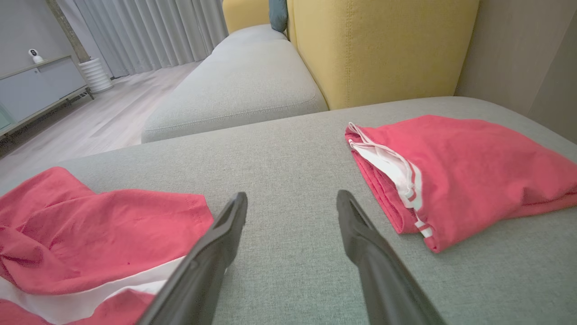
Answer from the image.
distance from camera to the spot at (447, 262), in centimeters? About 18.2 cm.
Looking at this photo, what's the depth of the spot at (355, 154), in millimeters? Roughly 296 mm from the viewpoint.
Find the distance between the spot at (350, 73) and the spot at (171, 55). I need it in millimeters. I'd say 3765 mm.
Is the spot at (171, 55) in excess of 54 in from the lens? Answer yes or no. yes
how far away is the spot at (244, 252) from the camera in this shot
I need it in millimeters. I'd say 214 mm.
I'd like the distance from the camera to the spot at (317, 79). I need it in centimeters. Roughly 75.1 cm.
